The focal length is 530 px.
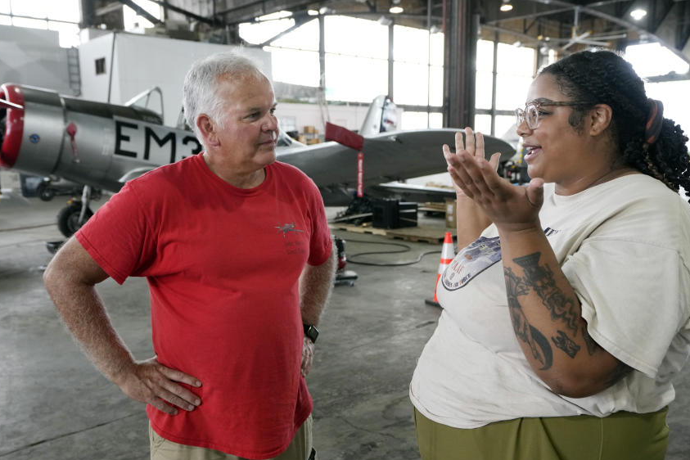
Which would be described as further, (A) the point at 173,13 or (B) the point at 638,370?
(A) the point at 173,13

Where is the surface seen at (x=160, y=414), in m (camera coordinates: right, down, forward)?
(-0.46, 0.46, 1.33)

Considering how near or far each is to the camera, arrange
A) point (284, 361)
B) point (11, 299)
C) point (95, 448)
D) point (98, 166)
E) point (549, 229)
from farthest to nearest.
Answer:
point (98, 166)
point (11, 299)
point (95, 448)
point (284, 361)
point (549, 229)

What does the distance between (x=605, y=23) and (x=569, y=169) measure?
1265 inches

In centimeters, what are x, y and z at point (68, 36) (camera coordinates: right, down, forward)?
(-910, -637, 1768)

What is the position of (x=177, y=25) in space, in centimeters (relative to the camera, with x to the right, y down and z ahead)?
(-480, -585, 1531)

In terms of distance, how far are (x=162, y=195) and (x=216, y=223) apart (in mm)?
141

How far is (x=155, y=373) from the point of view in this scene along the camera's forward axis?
50.7 inches

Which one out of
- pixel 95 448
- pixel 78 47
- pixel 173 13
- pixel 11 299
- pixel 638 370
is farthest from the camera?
pixel 173 13

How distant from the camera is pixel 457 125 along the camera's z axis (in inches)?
382

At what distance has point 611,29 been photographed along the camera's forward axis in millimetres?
28432

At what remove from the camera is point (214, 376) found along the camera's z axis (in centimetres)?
128

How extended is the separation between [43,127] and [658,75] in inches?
1191

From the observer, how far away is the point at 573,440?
3.41 feet

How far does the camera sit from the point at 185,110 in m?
1.42

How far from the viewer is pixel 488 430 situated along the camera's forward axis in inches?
43.8

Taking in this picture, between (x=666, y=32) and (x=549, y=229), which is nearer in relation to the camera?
(x=549, y=229)

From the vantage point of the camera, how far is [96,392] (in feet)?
9.72

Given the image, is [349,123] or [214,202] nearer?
[214,202]

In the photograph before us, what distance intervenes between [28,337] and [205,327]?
132 inches

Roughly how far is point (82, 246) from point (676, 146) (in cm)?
133

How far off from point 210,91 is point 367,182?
6.43 meters

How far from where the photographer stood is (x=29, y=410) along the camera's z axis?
2779 millimetres
